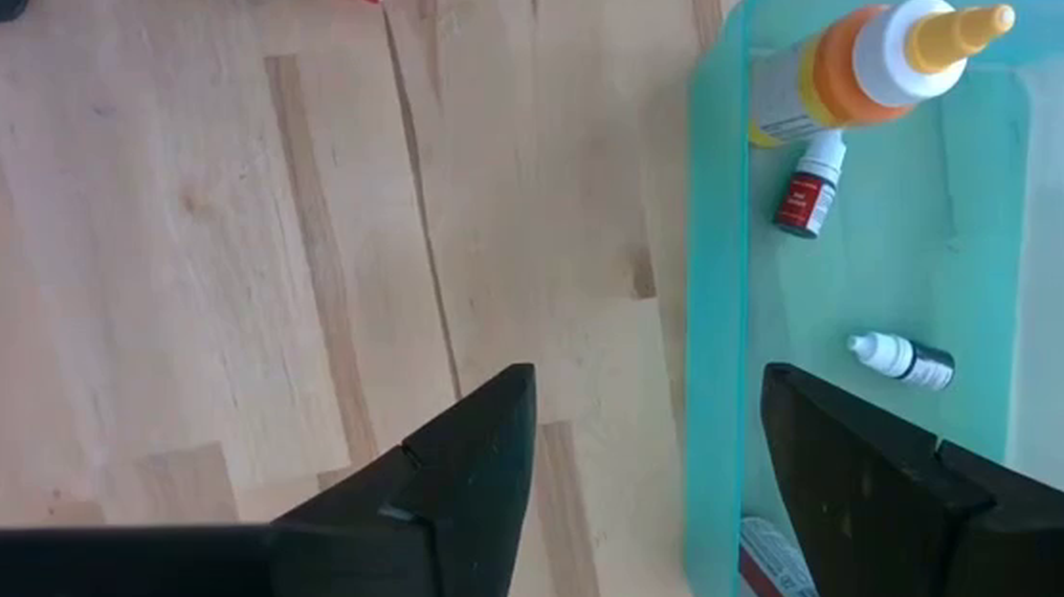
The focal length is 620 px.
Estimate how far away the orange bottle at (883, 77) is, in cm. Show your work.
Physical size: about 3.3 cm
Edge pixels: (851, 13), (901, 113)
Apparent size = sqrt((901 - 851)^2 + (113 - 13)^2) = 112 px
Depth = focal length * physical size / apparent size = 620 * 3.3 / 112 = 18.3 cm
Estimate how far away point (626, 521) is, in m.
0.269
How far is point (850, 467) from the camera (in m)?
0.081
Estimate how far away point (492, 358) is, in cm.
24.9
